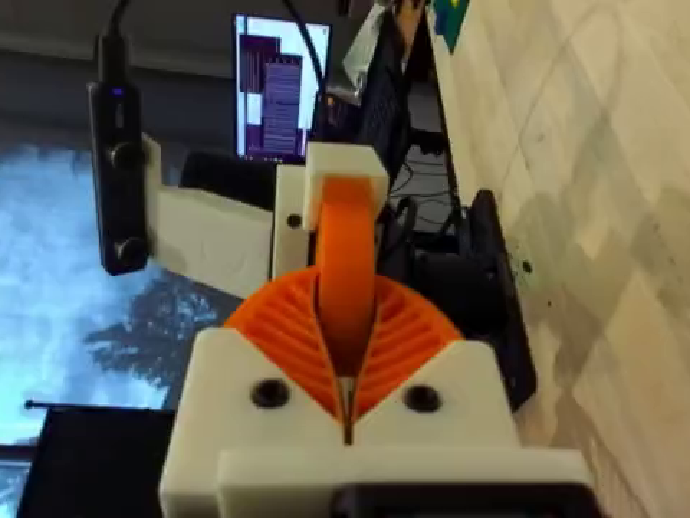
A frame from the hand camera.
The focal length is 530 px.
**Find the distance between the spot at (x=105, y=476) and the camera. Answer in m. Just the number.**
1.514

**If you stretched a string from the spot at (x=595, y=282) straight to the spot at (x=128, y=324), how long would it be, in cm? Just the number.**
225.4

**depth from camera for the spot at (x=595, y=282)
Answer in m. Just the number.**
0.319

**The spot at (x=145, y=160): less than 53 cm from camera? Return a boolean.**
true

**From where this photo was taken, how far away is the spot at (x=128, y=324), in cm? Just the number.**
227.2

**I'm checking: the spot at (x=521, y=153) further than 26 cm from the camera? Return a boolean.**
true

